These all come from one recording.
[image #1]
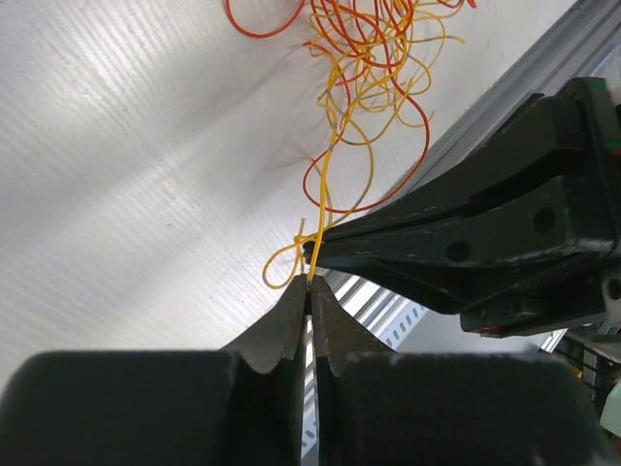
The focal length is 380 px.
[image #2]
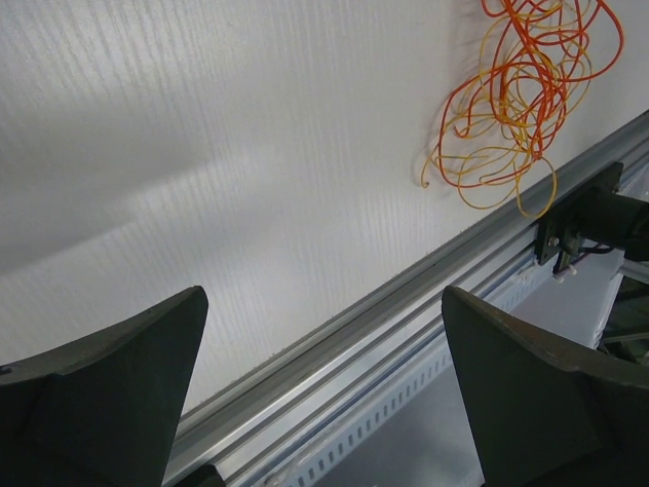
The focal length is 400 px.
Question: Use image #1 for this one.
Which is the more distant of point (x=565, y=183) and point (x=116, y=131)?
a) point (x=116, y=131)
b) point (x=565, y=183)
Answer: a

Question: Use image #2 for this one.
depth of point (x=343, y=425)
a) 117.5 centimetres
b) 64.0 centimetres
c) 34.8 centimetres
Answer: c

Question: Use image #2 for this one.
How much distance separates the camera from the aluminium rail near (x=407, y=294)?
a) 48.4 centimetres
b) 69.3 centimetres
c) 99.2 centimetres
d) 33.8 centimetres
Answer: d

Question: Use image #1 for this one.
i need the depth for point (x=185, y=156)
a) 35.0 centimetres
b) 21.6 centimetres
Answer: b

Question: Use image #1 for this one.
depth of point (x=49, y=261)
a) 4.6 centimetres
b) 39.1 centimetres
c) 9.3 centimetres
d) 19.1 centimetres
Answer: d

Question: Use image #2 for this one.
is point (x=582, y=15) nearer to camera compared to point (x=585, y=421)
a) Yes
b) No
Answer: b

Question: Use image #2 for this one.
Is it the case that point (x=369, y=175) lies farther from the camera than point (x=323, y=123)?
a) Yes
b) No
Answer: a

